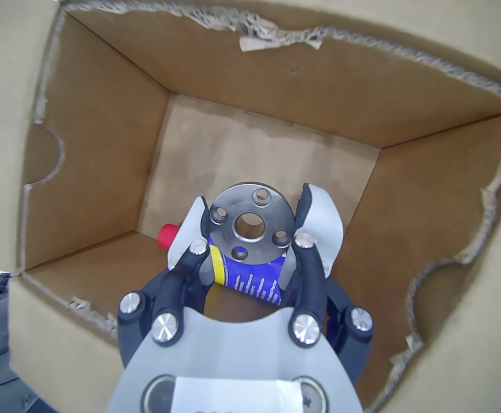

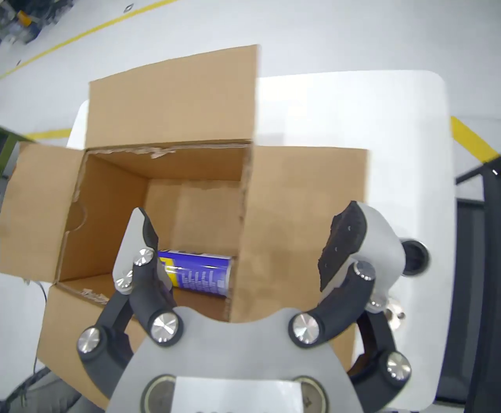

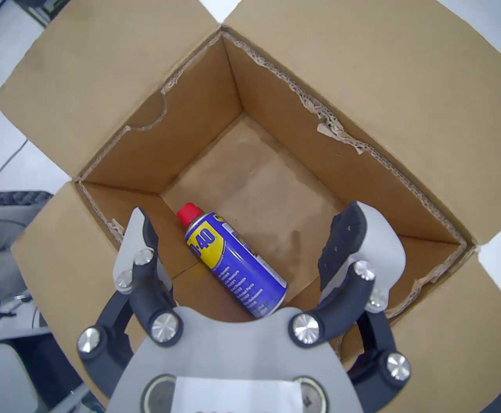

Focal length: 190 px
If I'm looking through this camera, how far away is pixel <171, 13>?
~6.8 inches
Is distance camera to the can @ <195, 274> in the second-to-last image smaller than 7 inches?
No
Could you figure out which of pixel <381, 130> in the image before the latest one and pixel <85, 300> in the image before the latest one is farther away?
Pixel <381, 130> in the image before the latest one
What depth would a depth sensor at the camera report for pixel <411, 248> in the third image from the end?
~5.0 inches
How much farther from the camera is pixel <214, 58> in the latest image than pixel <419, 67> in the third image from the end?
4.6 inches
